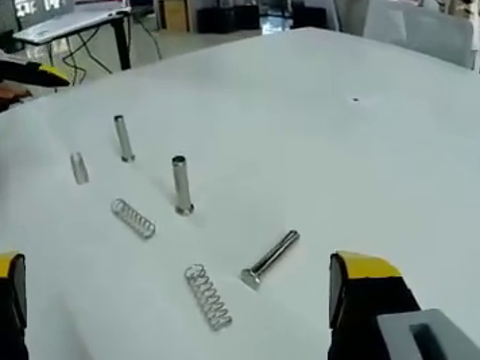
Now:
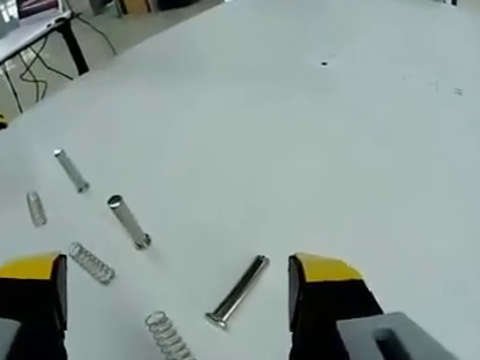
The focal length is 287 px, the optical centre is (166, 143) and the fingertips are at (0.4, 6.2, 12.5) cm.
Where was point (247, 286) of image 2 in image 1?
[279, 253]
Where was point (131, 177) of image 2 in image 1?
[185, 151]
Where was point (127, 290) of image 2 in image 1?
[167, 245]
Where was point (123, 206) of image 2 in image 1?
[183, 168]
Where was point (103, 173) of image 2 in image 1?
[149, 149]
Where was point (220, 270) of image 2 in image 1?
[255, 239]
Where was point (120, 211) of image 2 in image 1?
[180, 171]
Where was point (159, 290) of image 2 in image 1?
[198, 248]
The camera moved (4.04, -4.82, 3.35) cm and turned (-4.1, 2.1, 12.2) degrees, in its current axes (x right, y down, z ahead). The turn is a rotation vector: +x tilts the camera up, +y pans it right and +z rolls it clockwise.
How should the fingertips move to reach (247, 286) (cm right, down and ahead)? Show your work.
Same point in image 1: (279, 253)
Lens distortion: too large to triangulate
Depth by eye ≈ 17.9 cm
Right of the camera ≈ 5.7 cm
Down from the camera ≈ 10.1 cm
Offset = (right, down, depth) - fingertips = (5.7, 10.1, 17.9) - (0.4, 6.2, 12.5) = (5.3, 3.9, 5.4) cm
Between the fingers? no
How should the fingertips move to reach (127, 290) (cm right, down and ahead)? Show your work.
Same point in image 1: (167, 245)
Lens distortion: too large to triangulate
Depth by eye ≈ 20.6 cm
Right of the camera ≈ -3.1 cm
Down from the camera ≈ 11.7 cm
Offset = (right, down, depth) - fingertips = (-3.1, 11.7, 20.6) - (0.4, 6.2, 12.5) = (-3.5, 5.5, 8.1) cm
Between the fingers? no
